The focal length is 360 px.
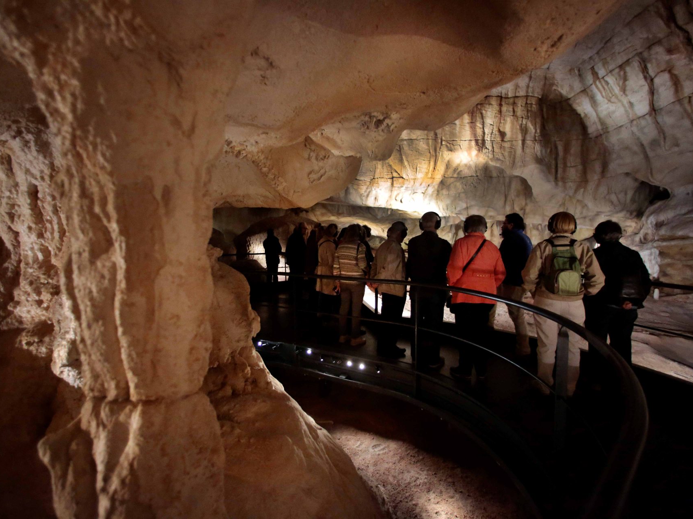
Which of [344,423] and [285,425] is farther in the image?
[344,423]

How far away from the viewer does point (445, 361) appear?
3.97 m

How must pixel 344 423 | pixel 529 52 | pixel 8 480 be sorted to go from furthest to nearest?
pixel 344 423, pixel 529 52, pixel 8 480

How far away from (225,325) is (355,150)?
1.91 m

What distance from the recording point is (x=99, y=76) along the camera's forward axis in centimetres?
107

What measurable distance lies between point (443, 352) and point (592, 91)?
508 cm

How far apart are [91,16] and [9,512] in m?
2.03

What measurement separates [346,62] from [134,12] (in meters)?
1.32

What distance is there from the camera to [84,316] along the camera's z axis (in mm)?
1292

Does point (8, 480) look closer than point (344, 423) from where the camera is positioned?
Yes

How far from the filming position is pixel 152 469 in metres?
1.33

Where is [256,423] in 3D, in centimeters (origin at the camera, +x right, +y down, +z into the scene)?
(-53, 96, 212)

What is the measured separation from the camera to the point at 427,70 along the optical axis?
229 cm

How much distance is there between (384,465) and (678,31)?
20.6 feet

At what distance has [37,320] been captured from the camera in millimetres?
1806

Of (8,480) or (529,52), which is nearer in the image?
(8,480)

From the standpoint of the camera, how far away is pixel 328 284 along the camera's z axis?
4489 mm

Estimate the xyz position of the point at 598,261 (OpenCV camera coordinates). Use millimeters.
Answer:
(2019, 15, 2947)

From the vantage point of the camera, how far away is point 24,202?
1655mm

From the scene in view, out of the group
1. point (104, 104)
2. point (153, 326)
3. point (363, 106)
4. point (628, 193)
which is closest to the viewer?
point (104, 104)

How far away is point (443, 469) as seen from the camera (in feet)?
11.7

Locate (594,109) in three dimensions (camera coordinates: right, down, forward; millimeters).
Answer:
(4160, -2528, 6169)

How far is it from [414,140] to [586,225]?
455cm
